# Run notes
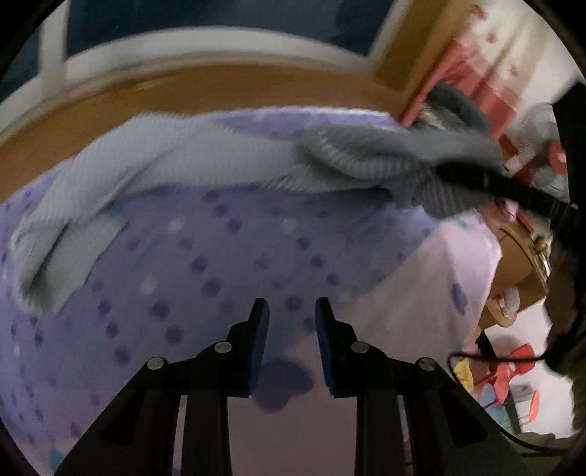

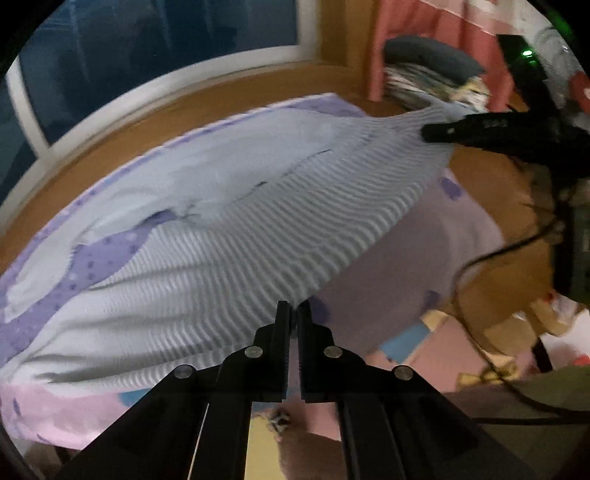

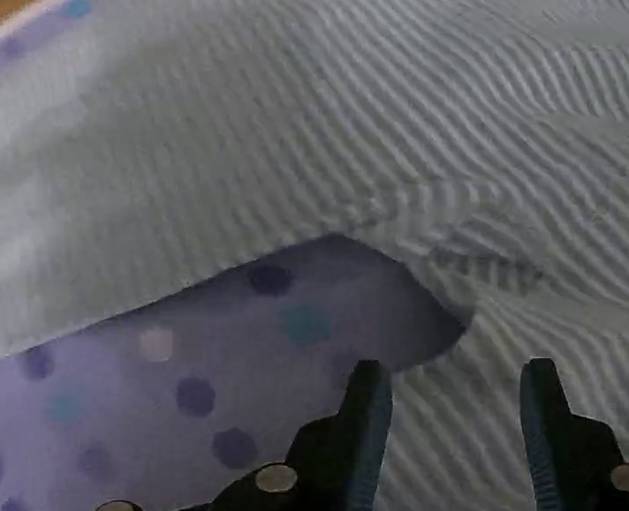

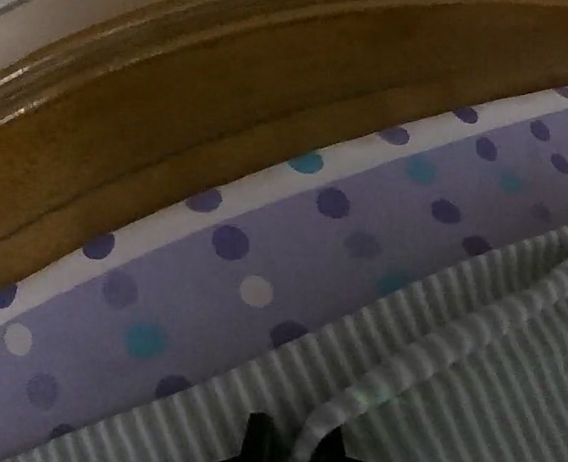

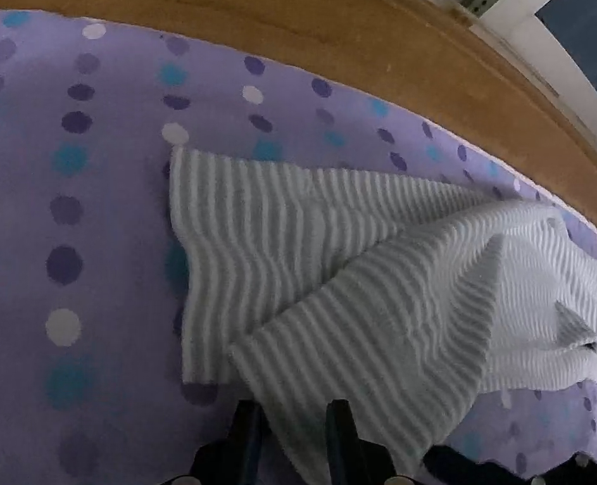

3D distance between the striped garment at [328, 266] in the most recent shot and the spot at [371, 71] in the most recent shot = 0.15 m
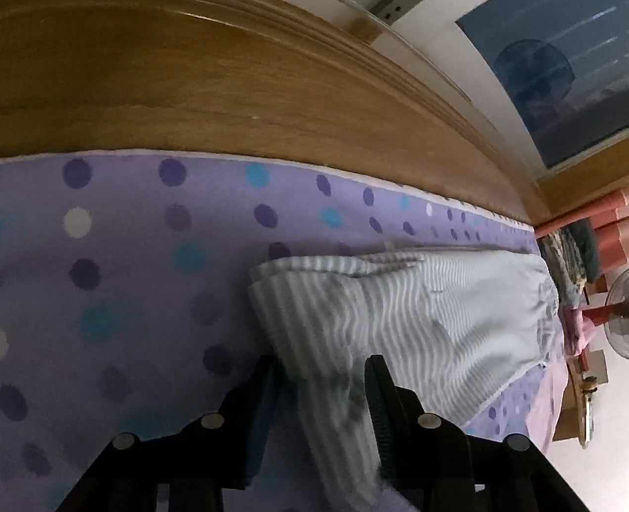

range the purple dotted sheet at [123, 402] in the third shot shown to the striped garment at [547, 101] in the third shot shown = 0.19 m
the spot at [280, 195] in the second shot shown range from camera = 0.23 m
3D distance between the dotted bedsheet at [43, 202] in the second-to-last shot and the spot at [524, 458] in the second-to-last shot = 0.27 m
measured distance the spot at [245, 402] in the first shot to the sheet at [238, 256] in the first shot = 0.11 m
